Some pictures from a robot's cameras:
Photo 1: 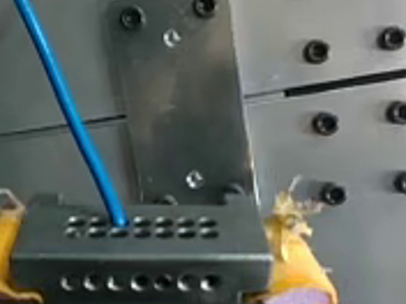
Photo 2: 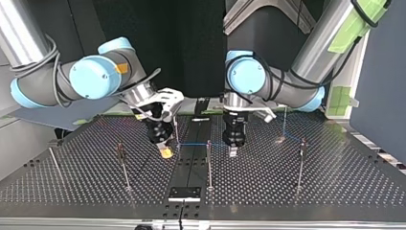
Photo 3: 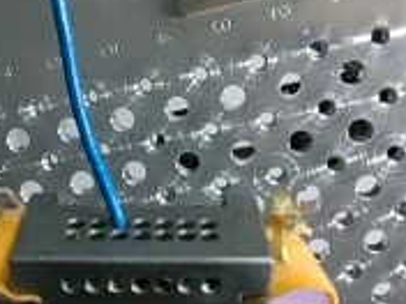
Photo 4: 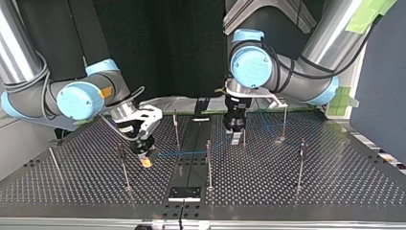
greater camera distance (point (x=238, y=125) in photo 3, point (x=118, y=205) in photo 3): point (x=238, y=125) in photo 3
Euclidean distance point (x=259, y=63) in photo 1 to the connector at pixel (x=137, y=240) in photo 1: 0.193 meters
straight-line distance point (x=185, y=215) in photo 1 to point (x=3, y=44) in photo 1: 0.202 meters
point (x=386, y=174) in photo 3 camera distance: 0.248 meters
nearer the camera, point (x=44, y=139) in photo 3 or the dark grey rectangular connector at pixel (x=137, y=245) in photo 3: the dark grey rectangular connector at pixel (x=137, y=245) in photo 3
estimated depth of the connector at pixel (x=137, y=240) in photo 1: 0.116 meters
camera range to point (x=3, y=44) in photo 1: 0.299 meters
